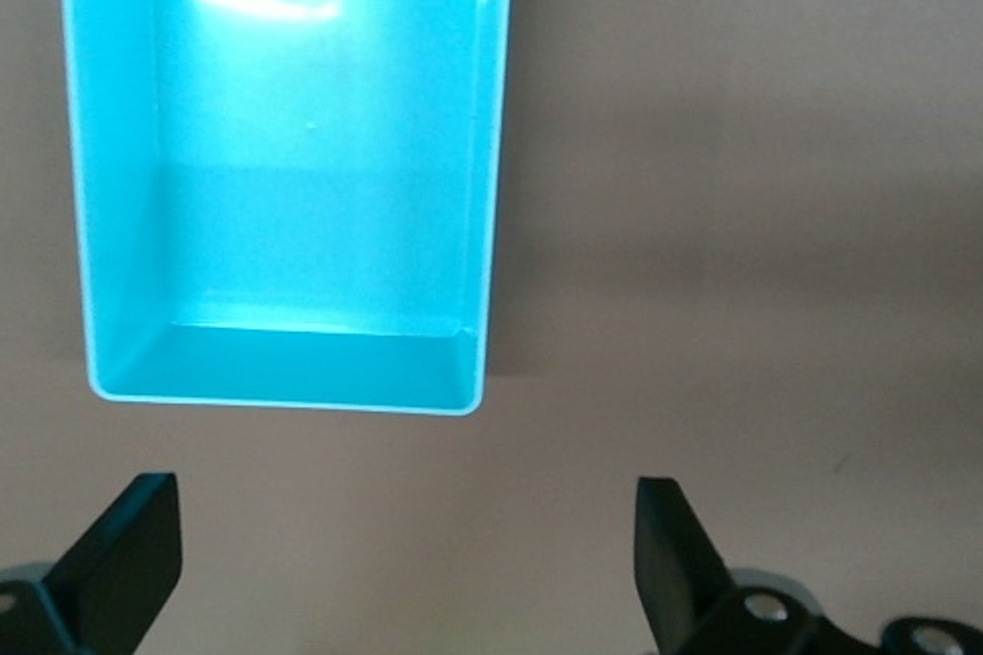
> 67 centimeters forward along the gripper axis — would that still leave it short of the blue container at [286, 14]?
No
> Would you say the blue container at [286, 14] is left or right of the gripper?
left
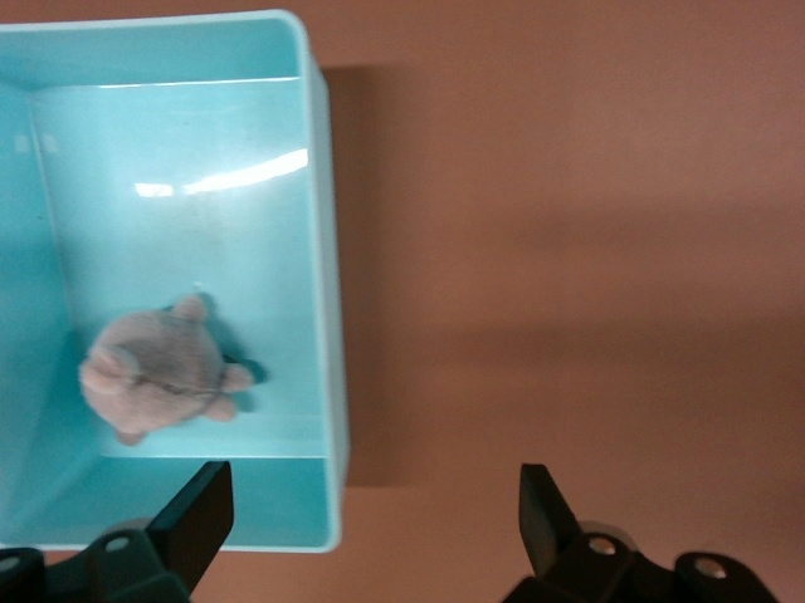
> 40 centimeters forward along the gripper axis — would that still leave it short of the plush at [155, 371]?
No
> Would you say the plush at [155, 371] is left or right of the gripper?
left
